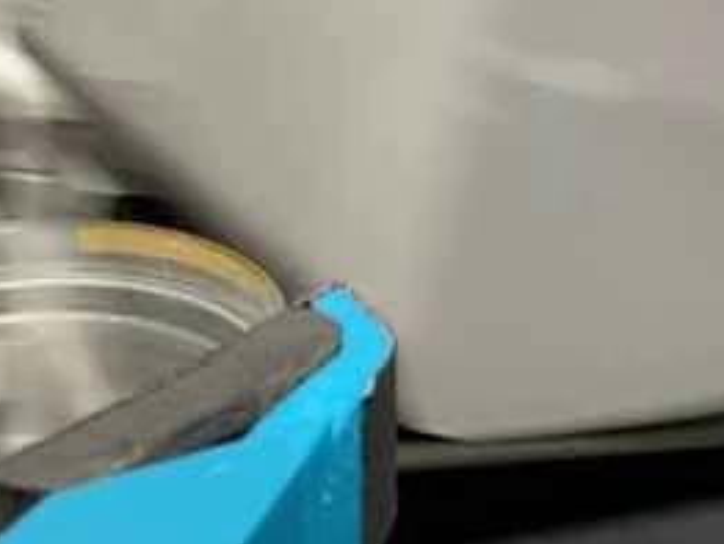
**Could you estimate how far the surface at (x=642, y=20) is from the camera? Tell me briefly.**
Its depth is about 29.3 centimeters.

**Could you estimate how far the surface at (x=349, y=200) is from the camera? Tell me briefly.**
Its depth is about 31.1 centimeters.

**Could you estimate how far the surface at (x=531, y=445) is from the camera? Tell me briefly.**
Its depth is about 34.0 centimeters.

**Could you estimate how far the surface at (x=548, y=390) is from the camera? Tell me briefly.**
Its depth is about 34.1 centimeters.

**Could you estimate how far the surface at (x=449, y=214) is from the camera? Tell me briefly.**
Its depth is about 29.2 centimeters.

